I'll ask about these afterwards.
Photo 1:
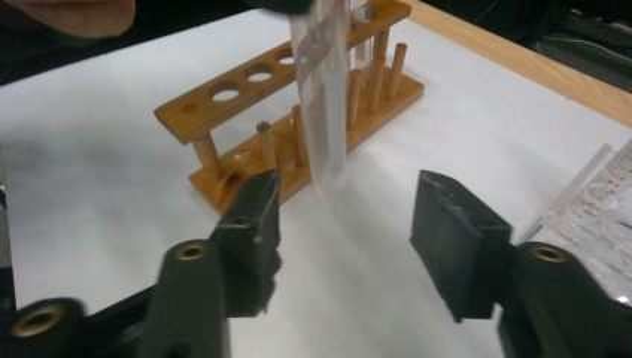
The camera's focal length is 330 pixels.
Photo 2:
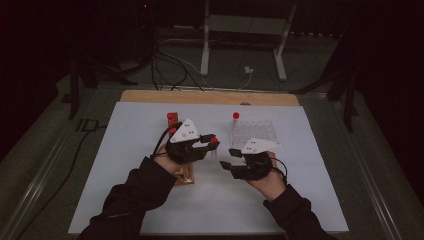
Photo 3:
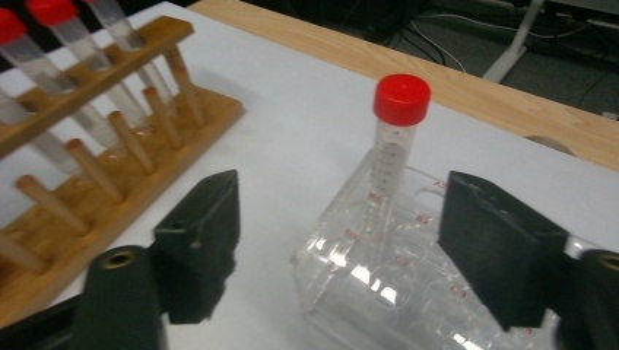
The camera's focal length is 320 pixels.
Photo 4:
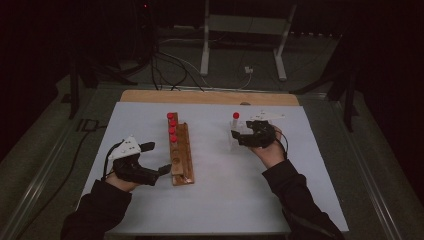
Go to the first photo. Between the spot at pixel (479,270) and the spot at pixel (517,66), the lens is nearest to the spot at pixel (479,270).
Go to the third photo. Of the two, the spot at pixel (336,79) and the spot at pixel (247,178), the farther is the spot at pixel (336,79).
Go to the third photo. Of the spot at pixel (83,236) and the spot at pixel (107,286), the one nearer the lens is the spot at pixel (107,286).
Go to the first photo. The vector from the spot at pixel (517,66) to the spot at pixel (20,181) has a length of 21.8 in.
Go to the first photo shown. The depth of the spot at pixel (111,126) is 12.9 in.
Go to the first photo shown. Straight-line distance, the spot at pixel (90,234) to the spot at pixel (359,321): 8.3 in.
